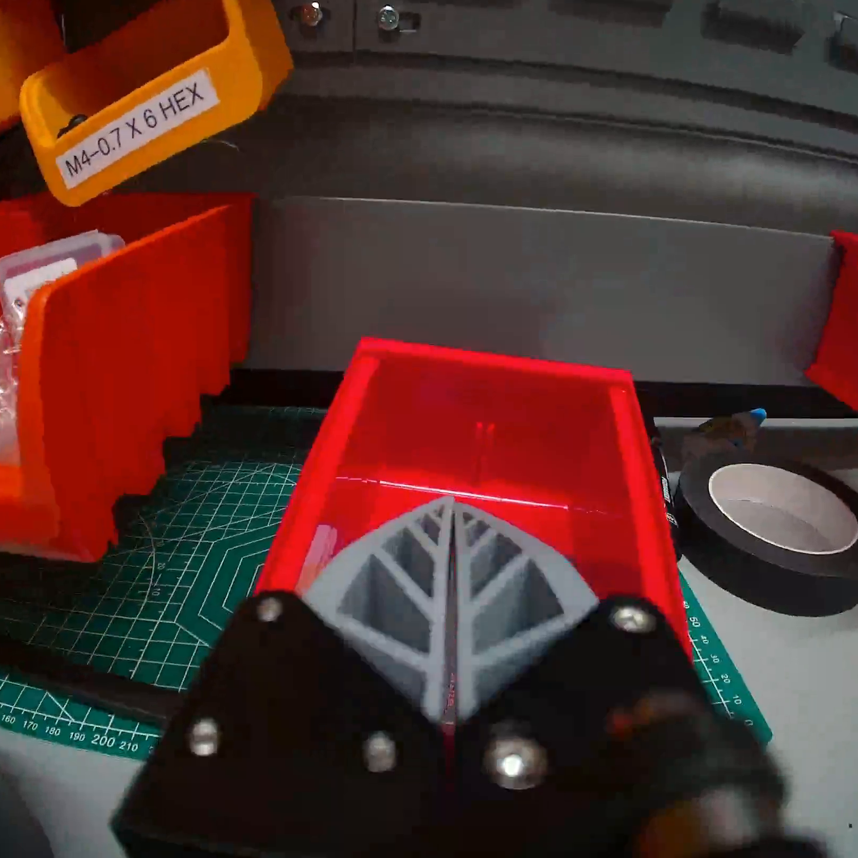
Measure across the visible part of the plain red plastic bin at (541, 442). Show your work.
Real size ≈ 10.7 cm
Opposite edges: (305, 462), (664, 511)
Size in the image = √((664 − 305)² + (511 − 462)²) = 362 px
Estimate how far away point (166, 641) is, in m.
0.186
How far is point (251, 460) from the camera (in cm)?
30.6
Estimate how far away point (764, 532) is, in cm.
26.1
